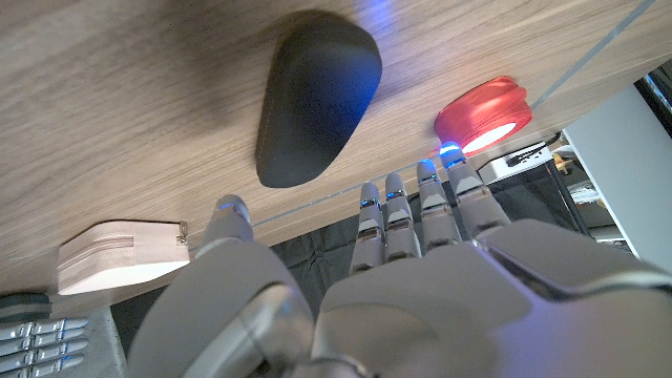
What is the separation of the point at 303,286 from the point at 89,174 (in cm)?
64.4

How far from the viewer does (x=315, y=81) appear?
13.3cm

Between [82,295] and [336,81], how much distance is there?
2.323 ft

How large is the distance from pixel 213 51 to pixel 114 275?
0.272 m

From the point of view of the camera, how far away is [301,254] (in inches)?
30.18

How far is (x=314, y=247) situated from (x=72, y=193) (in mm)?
608

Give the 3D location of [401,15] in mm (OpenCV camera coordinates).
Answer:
(40, -106, 145)

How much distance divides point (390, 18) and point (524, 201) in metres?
0.863

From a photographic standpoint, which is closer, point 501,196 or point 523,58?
point 523,58

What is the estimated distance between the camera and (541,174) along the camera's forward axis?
77.9cm

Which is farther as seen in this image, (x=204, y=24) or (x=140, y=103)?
(x=140, y=103)

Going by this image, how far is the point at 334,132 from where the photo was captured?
0.587 feet

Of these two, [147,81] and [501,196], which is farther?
[501,196]

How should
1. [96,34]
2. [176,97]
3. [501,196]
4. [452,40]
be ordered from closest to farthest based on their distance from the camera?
[96,34]
[176,97]
[452,40]
[501,196]

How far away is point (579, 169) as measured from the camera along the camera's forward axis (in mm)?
1669

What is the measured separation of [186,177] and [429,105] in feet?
0.863

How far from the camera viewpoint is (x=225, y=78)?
14.4cm

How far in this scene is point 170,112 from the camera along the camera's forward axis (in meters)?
0.154

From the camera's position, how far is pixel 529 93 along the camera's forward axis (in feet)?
1.049

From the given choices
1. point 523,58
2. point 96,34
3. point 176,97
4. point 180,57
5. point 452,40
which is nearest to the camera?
point 96,34

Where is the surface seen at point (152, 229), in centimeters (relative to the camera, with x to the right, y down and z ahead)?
(-22.5, 3.2, 28.3)

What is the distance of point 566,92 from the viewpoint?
1.190 feet

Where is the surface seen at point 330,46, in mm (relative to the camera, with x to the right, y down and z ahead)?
(-4, -73, 120)
